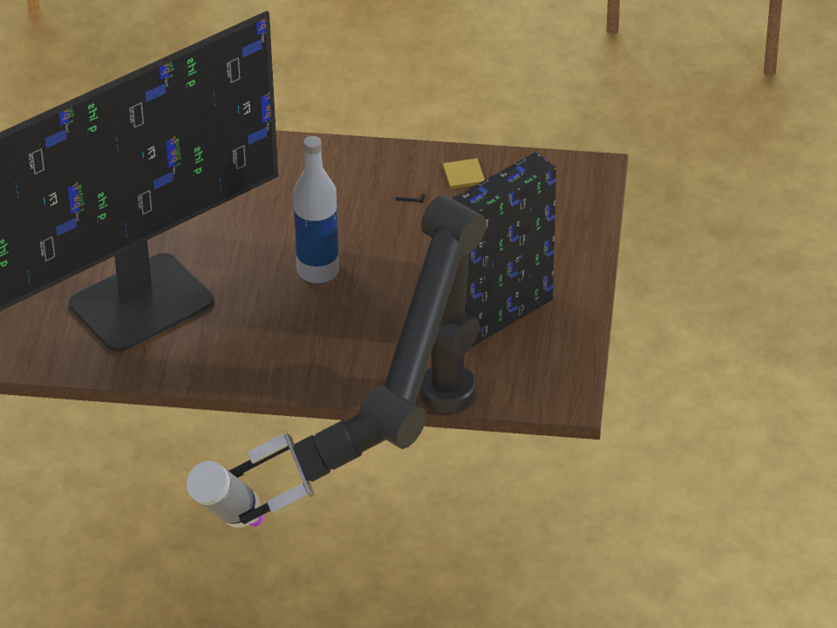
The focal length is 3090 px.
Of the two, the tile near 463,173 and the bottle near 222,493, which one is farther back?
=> the tile
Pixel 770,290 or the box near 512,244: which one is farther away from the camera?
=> pixel 770,290
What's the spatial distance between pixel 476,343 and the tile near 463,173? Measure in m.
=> 0.45 meters
